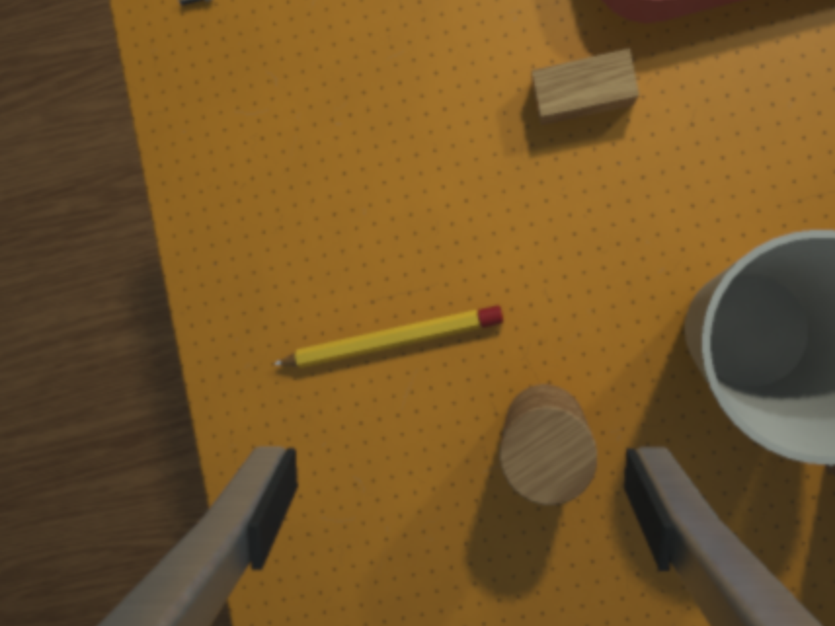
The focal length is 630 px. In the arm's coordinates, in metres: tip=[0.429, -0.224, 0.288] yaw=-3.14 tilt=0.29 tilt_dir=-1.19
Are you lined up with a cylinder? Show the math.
Cylinder: pixel (547, 445)
Where the gripper would land: (499, 366)
Offset right in the image ≈ 0.024 m
Offset up in the image ≈ -0.026 m
Image right, in the arm's axes = (cos(yaw), sin(yaw)) = (cos(-3.14), sin(-3.14)) = (-1.000, -0.002)
Image up, in the arm's axes = (-sin(yaw), cos(yaw)) = (0.002, -1.000)
Move = offset right · image right + offset up · image up = 0.024 · (-1.000, -0.002) + (-0.026) · (0.002, -1.000) = (-0.024, 0.026) m
Target = tip + move = (0.429, -0.224) + (-0.024, 0.026) = (0.405, -0.198) m
Distance to move = √((-0.024)² + 0.026²) = 0.035 m
Lined up (within 0.02 m)? 0.035 ≥ 0.02, so no
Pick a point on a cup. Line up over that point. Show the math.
Cup: pixel (820, 346)
Where the gripper would land: (499, 366)
Offset right in the image ≈ 0.160 m
Offset up in the image ≈ 0.015 m
Image right, in the arm's axes = (cos(yaw), sin(yaw)) = (cos(-3.14), sin(-3.14)) = (-1.000, -0.002)
Image up, in the arm's axes = (-sin(yaw), cos(yaw)) = (0.002, -1.000)
Move = offset right · image right + offset up · image up = 0.160 · (-1.000, -0.002) + 0.015 · (0.002, -1.000) = (-0.160, -0.015) m
Target = tip + move = (0.429, -0.224) + (-0.160, -0.015) = (0.269, -0.239) m
Distance to move = √((-0.160)² + (-0.015)²) = 0.161 m
Lined up before moving (within 0.02 m)? 0.161 ≥ 0.02, so no
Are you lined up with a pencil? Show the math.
Pencil: pixel (395, 338)
Where the gripper would land: (499, 366)
Offset right in the image ≈ -0.056 m
Offset up in the image ≈ 0.015 m
Image right, in the arm's axes = (cos(yaw), sin(yaw)) = (cos(-3.14), sin(-3.14)) = (-1.000, -0.002)
Image up, in the arm's axes = (-sin(yaw), cos(yaw)) = (0.002, -1.000)
Move = offset right · image right + offset up · image up = -0.056 · (-1.000, -0.002) + 0.015 · (0.002, -1.000) = (0.056, -0.015) m
Target = tip + move = (0.429, -0.224) + (0.056, -0.015) = (0.485, -0.239) m
Distance to move = √(0.056² + (-0.015)²) = 0.058 m
Lined up (within 0.02 m)? 0.058 ≥ 0.02, so no
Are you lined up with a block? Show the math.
Block: pixel (584, 86)
Where the gripper would land: (499, 366)
Offset right in the image ≈ 0.044 m
Offset up in the image ≈ 0.147 m
Image right, in the arm's axes = (cos(yaw), sin(yaw)) = (cos(-3.14), sin(-3.14)) = (-1.000, -0.002)
Image up, in the arm's axes = (-sin(yaw), cos(yaw)) = (0.002, -1.000)
Move = offset right · image right + offset up · image up = 0.044 · (-1.000, -0.002) + 0.147 · (0.002, -1.000) = (-0.044, -0.147) m
Target = tip + move = (0.429, -0.224) + (-0.044, -0.147) = (0.385, -0.371) m
Distance to move = √((-0.044)² + (-0.147)²) = 0.153 m
Lined up (within 0.02 m)? 0.153 ≥ 0.02, so no
